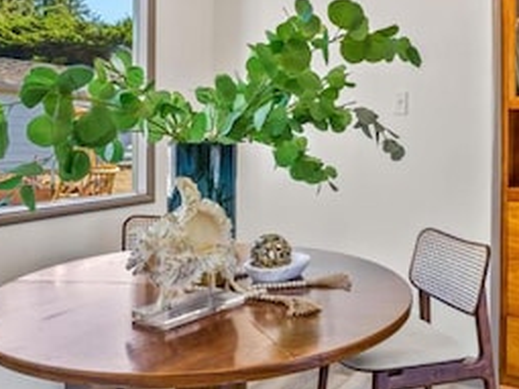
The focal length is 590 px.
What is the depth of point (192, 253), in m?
1.41
